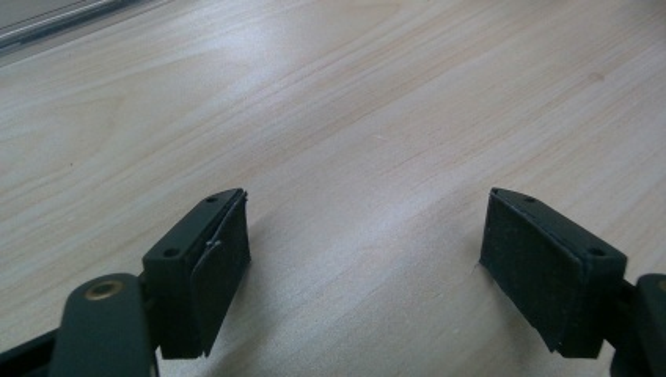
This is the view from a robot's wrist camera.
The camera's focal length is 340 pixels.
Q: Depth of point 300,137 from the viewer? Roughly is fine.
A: The camera is 128 mm from point 300,137.
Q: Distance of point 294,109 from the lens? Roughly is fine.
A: I'd say 135 mm.
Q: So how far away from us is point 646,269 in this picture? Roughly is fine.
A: Its depth is about 104 mm.
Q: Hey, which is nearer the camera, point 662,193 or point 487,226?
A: Going with point 487,226.
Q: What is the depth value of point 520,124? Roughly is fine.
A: The camera is 132 mm from point 520,124.
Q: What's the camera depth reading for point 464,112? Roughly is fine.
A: Looks like 135 mm.
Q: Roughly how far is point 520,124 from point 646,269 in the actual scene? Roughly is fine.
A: I'd say 61 mm.
